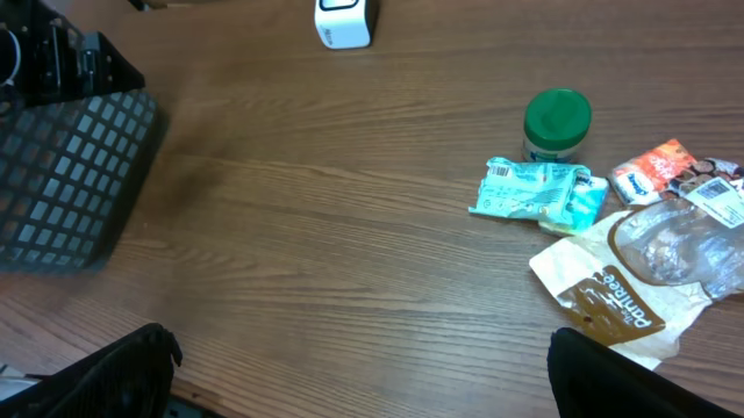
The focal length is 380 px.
The end effector reaches the green lid located at (559,109) with its fingertips after moving 20 cm right, 0 cm up and 34 cm forward.
The approach depth from the fingertips to the green packet located at (526,191) is about 33 cm.
The axial distance from the jaws to the teal packet located at (593,186) is 32 cm.
